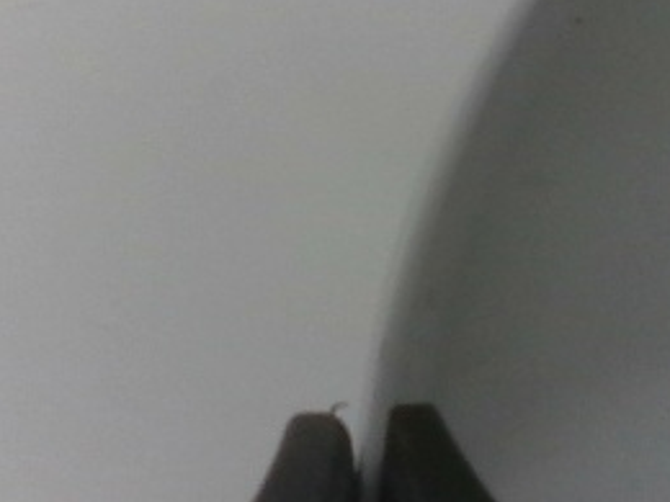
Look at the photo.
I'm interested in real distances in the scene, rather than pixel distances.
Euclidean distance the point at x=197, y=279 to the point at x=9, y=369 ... 42 millimeters
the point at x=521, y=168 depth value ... 150 millimeters
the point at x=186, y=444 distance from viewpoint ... 243 millimeters
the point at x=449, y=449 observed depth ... 107 millimeters
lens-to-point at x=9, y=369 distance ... 239 millimeters
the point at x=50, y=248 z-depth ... 240 millimeters
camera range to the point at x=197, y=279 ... 242 millimeters
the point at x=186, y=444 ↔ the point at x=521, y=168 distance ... 119 millimeters
